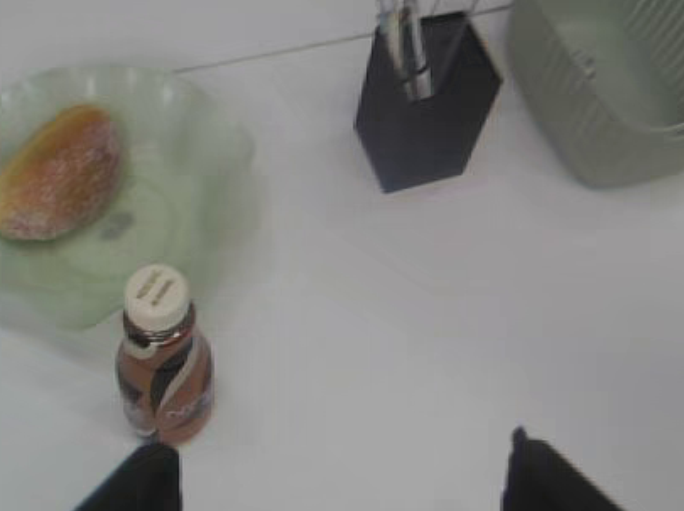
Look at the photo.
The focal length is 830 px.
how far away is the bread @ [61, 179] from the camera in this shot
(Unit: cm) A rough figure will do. 57 cm, roughly.
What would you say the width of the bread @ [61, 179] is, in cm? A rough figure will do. 7 cm
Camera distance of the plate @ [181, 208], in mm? Approximately 633 mm.
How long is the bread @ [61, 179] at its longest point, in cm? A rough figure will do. I'd put the bread @ [61, 179] at 11 cm.
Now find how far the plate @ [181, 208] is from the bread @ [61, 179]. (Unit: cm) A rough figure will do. Around 10 cm.
